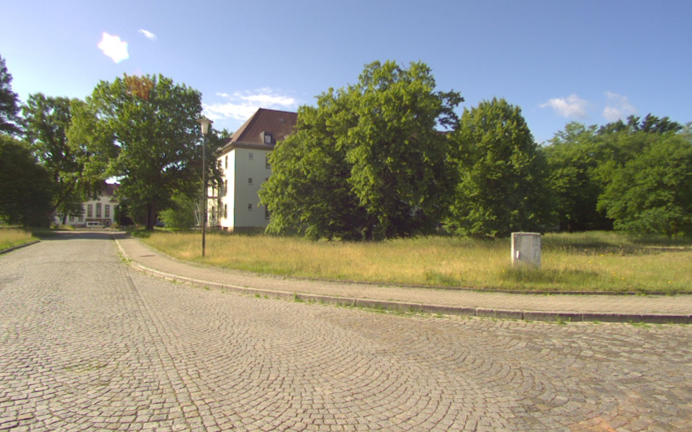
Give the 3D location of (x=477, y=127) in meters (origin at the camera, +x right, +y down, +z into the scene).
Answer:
(11.45, -7.49, 39.83)

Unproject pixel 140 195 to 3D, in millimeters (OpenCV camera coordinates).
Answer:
(-21387, -2023, 44439)

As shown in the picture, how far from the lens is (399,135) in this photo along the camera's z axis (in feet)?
97.2

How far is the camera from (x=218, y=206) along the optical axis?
66717 mm

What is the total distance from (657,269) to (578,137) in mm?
68594

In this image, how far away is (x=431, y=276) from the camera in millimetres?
10941

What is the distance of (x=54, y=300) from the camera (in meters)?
8.52

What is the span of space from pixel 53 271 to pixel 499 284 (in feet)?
46.0

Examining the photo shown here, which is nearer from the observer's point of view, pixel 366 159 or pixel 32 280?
pixel 32 280

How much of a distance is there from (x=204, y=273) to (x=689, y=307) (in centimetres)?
1159

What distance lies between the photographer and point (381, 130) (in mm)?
26482

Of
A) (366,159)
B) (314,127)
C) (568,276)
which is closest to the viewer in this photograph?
(568,276)

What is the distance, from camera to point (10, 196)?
4309 cm

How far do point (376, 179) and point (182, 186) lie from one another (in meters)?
35.5

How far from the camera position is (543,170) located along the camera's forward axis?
38.6m

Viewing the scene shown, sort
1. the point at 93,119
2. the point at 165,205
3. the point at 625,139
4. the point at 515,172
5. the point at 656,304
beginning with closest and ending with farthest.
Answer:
the point at 656,304 < the point at 515,172 < the point at 93,119 < the point at 165,205 < the point at 625,139

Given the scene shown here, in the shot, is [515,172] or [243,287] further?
[515,172]

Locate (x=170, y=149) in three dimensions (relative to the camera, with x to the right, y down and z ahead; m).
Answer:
(-18.96, -7.03, 46.47)

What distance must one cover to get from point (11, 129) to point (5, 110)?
2.64m

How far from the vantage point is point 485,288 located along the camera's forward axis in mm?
9917

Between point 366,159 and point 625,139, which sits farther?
point 625,139

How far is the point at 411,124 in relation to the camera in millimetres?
26224

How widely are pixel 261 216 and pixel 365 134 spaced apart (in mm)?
39401
